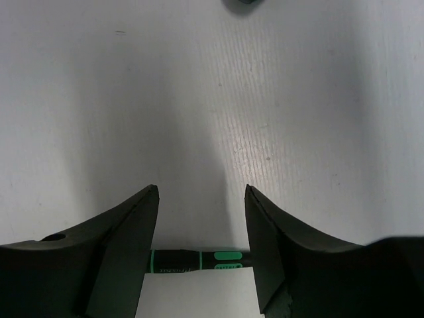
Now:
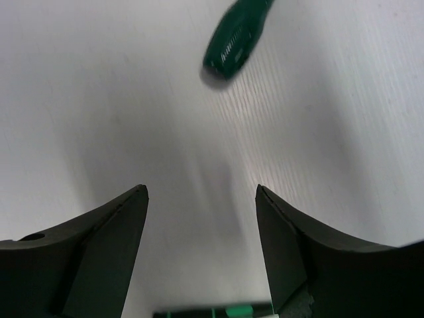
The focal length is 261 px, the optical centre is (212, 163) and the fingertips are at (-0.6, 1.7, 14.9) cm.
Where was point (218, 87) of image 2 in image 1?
[241, 12]
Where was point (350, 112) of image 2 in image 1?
[373, 64]
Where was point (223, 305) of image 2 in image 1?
[212, 248]
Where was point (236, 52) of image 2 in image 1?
out of view
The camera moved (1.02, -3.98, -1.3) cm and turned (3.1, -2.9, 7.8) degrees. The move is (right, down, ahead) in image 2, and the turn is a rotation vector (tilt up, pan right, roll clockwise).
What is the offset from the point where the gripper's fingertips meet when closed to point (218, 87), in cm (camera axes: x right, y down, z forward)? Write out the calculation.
Same point in image 1: (241, 12)
Lens distortion: small
Without the rotation = (241, 12) rotated by (-3.1, 2.9, -7.8) degrees = (234, 26)
Parallax in y = 26 - 87 = -61 px
Pixels from centre = 26 - 163 = -137 px
Depth = (focal length * move down - pixels from centre * move ahead) / parallax = (261 * (-3.98) - (-137) * (-1.3)) / (-61) = (-1038.78 - 178.1) / (-61) = -1216.88 / (-61) = 19.9 cm
Right of the camera = (x - centre x) * depth / focal length = (218 - 212) * 19.9 / 261 = 0.5 cm
Down from the camera = (y - centre y) * depth / focal length = (87 - 163) * 19.9 / 261 = -5.8 cm
Offset = (right, down, depth) - fingertips = (0.5, -5.8, 19.9) - (-0.6, 1.7, 14.9) = (1.1, -7.5, 5.0) cm
If I closed now, would that point be between the fingertips? no
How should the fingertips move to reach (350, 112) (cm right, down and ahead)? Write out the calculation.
Same point in image 1: (373, 64)
Lens distortion: small
Without the rotation = (373, 64) rotated by (-3.1, 2.9, -7.8) degrees = (374, 55)
Parallax in y = 55 - 112 = -57 px
Pixels from centre = 55 - 163 = -108 px
Depth = (focal length * move down - pixels from centre * move ahead) / parallax = (261 * (-3.98) - (-108) * (-1.3)) / (-57) = (-1038.78 - 140.4) / (-57) = -1179.18 / (-57) = 20.7 cm
Right of the camera: about 11.1 cm
Down from the camera: about -4.0 cm
Offset = (right, down, depth) - fingertips = (11.1, -4.0, 20.7) - (-0.6, 1.7, 14.9) = (11.7, -5.7, 5.8) cm
If I closed now, would that point be between the fingertips? no
